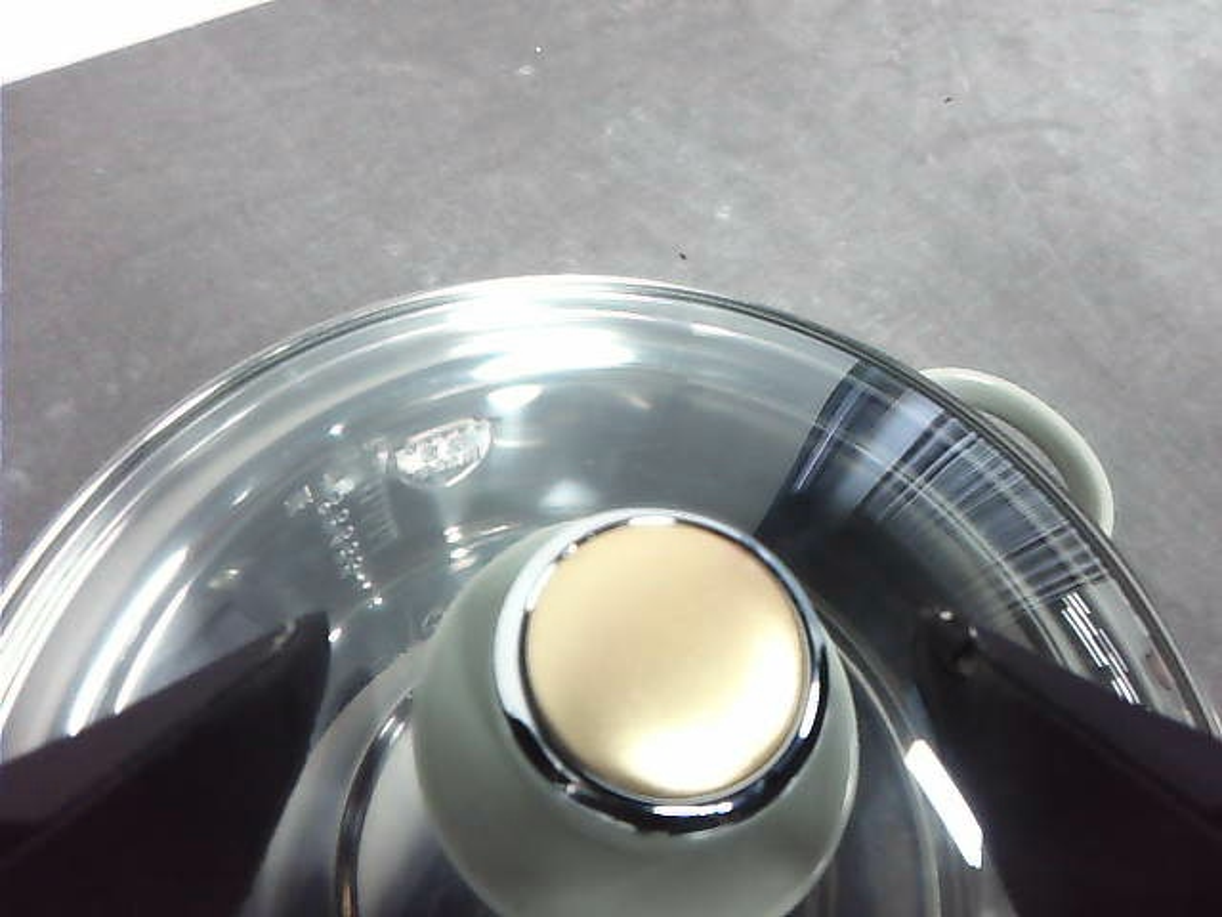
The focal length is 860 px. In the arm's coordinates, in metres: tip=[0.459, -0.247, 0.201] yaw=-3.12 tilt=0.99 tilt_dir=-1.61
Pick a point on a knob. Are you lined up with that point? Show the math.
Knob: pixel (659, 717)
Spot straight below the gripper: (624, 634)
Offset right in the image ≈ 0.005 m
Offset up in the image ≈ -0.015 m
Image right, in the arm's axes = (cos(yaw), sin(yaw)) = (cos(-3.12), sin(-3.12)) = (-1.000, -0.022)
Image up, in the arm's axes = (-sin(yaw), cos(yaw)) = (0.022, -1.000)
Move = offset right × image right + offset up × image up = 0.005 × (-1.000, -0.022) + (-0.015) × (0.022, -1.000) = (-0.005, 0.015) m
Target = tip + move = (0.459, -0.247) + (-0.005, 0.015) = (0.454, -0.232) m
Length of the move = √((-0.005)² + 0.015²) = 0.016 m
Lined up (within 0.02 m)? 0.016 < 0.02, so yes
